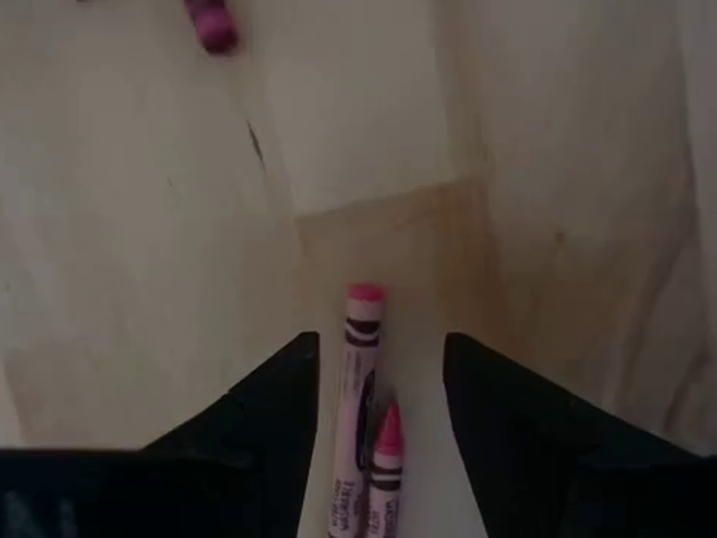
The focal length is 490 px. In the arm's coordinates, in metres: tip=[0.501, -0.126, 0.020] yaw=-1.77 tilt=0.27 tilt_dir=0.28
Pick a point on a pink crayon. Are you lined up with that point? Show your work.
Pink crayon: pixel (366, 296)
Going straight down, the gripper lands at: (389, 343)
Offset right in the picture: about -0.005 m
Offset up in the picture: about 0.012 m
Picture right, in the arm's axes = (cos(yaw), sin(yaw)) = (cos(-1.77), sin(-1.77)) = (-0.198, -0.980)
Picture up, in the arm's axes = (-sin(yaw), cos(yaw)) = (0.980, -0.198)
Move = offset right * picture right + offset up * picture up = -0.005 * (-0.198, -0.980) + 0.012 * (0.980, -0.198) = (0.013, 0.003) m
New position = tip + move = (0.501, -0.126) + (0.013, 0.003) = (0.514, -0.123) m
Length of the move = sqrt(0.013^2 + 0.003^2) = 0.013 m
Lined up (within 0.02 m)? 0.013 < 0.02, so yes
